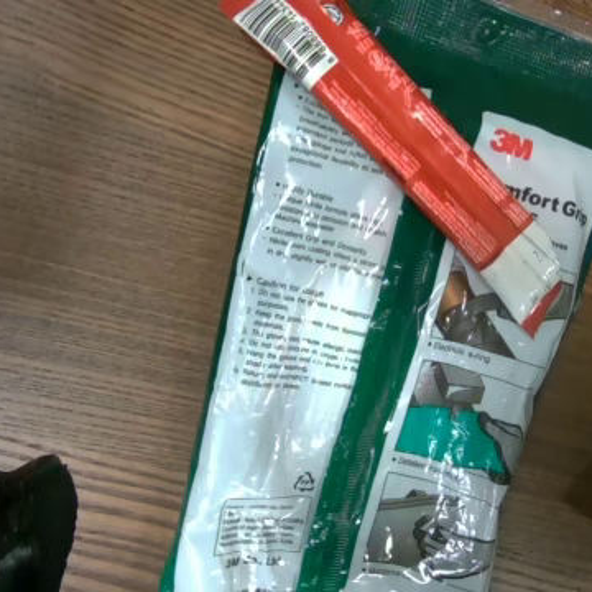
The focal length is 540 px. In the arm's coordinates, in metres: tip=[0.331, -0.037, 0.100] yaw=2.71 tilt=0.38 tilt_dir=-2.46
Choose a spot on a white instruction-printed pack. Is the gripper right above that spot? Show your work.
White instruction-printed pack: pixel (380, 369)
Going straight down, the gripper lands at: (325, 357)
Error right in the image ≈ 0.020 m
Error up in the image ≈ -0.006 m
Image right, in the arm's axes = (cos(yaw), sin(yaw)) = (cos(2.71), sin(2.71)) = (-0.908, 0.418)
Image up, in the arm's axes = (-sin(yaw), cos(yaw)) = (-0.418, -0.908)
Move = error right × image right + error up × image up = 0.020 × (-0.908, 0.418) + (-0.006) × (-0.418, -0.908) = (-0.016, 0.014) m
New position = tip + move = (0.331, -0.037) + (-0.016, 0.014) = (0.315, -0.023) m
Distance to move = √((-0.016)² + 0.014²) = 0.021 m
Lined up (within 0.02 m)? 0.021 ≥ 0.02, so no
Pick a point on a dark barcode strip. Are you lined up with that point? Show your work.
Dark barcode strip: pixel (285, 41)
Going straight down, the gripper lands at: (325, 357)
Error right in the image ≈ -0.013 m
Error up in the image ≈ 0.105 m
Image right, in the arm's axes = (cos(yaw), sin(yaw)) = (cos(2.71), sin(2.71)) = (-0.908, 0.418)
Image up, in the arm's axes = (-sin(yaw), cos(yaw)) = (-0.418, -0.908)
Move = error right × image right + error up × image up = -0.013 × (-0.908, 0.418) + 0.105 × (-0.418, -0.908) = (-0.032, -0.101) m
New position = tip + move = (0.331, -0.037) + (-0.032, -0.101) = (0.299, -0.138) m
Distance to move = √((-0.032)² + (-0.101)²) = 0.106 m
Lined up (within 0.02 m)? 0.106 ≥ 0.02, so no
